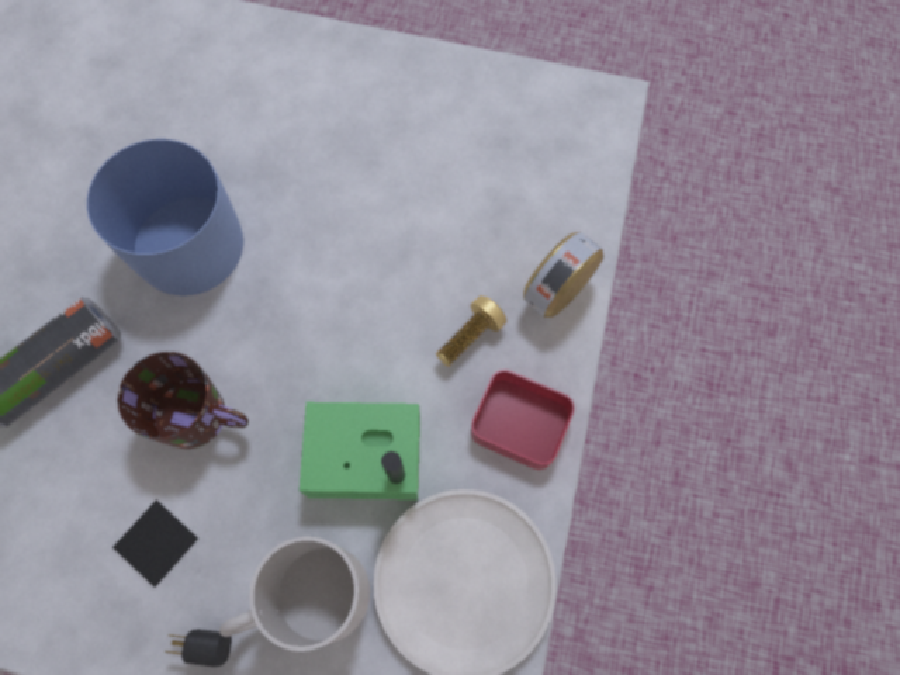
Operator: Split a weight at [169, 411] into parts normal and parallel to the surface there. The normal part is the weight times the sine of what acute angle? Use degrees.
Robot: 90
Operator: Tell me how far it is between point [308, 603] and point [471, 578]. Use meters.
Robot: 0.145
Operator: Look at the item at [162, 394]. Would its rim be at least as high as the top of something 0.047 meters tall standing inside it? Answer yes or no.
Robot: yes
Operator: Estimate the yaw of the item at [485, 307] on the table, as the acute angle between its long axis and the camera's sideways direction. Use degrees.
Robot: 47
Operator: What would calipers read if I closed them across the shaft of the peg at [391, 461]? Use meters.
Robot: 0.016
